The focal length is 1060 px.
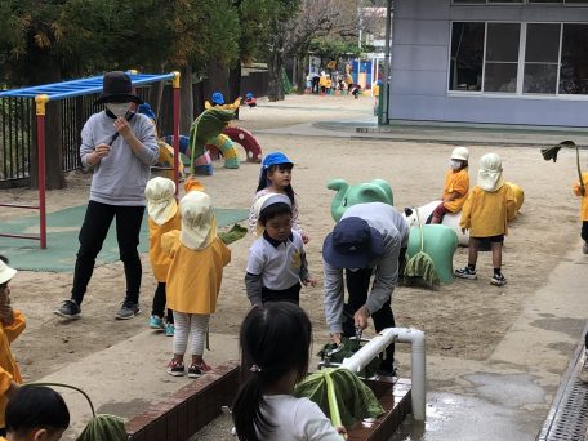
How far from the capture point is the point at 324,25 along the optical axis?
159 feet

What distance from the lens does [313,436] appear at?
118 inches

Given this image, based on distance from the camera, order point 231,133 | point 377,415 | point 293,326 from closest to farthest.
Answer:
point 293,326 → point 377,415 → point 231,133

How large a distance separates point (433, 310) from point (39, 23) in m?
7.79

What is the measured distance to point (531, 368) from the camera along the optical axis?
6.85 meters

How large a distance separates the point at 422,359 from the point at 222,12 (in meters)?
10.7

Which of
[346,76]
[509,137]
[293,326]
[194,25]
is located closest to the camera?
[293,326]

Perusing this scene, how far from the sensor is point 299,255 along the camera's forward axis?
5.91 metres

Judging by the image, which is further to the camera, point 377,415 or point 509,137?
point 509,137

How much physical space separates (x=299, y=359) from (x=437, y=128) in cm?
2275

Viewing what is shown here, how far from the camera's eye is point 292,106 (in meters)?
38.7

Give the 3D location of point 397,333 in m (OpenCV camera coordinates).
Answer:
(0.56, 0.60, 5.65)

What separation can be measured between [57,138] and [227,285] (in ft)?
24.1

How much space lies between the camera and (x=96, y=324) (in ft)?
25.6

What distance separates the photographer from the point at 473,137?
930 inches

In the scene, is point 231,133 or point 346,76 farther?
point 346,76

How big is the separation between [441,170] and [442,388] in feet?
39.6

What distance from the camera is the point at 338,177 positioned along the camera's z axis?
1752cm

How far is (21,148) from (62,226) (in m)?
4.41

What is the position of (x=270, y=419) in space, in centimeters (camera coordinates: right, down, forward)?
(-7, 57, 300)

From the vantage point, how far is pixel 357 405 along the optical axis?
15.2 ft

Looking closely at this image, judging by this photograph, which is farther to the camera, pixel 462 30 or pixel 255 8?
pixel 462 30

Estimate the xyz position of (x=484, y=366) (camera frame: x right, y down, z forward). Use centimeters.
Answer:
(125, 96, 689)
